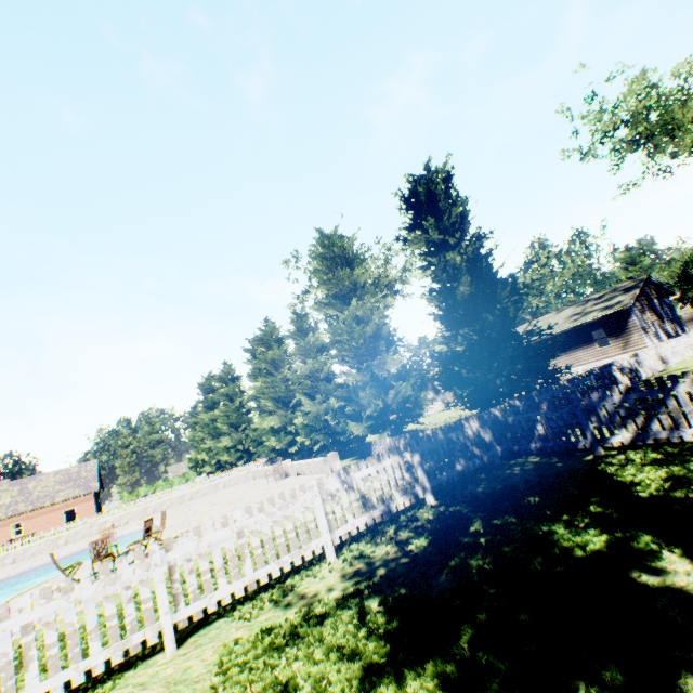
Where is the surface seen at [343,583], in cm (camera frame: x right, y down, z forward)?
(-4, 363, 532)

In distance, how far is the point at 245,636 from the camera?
15.3 feet

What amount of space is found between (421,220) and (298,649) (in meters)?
15.2

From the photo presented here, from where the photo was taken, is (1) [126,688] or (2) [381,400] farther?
(2) [381,400]

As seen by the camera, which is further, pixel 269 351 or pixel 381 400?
pixel 269 351

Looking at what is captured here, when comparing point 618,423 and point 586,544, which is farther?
point 618,423

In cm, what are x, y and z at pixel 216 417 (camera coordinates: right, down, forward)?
(-1627, 885, 4322)

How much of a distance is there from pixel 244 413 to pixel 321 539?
31.8 metres

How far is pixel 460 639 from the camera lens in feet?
10.9

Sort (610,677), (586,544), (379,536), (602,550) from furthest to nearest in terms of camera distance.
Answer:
1. (379,536)
2. (586,544)
3. (602,550)
4. (610,677)

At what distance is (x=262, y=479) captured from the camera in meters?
26.4

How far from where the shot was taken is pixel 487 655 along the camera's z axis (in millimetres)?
3027

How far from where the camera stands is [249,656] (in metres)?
4.07

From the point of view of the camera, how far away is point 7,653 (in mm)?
4125

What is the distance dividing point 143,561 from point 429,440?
607cm

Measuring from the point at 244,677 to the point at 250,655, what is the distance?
0.37m

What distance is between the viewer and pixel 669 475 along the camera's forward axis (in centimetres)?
545

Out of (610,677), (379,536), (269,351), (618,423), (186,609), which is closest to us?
(610,677)

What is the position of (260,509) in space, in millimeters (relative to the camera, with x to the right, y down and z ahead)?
(-1497, 2835, 6027)

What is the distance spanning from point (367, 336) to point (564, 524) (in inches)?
576

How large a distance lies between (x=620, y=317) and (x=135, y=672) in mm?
33163

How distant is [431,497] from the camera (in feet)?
25.6

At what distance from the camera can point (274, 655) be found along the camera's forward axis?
396 cm
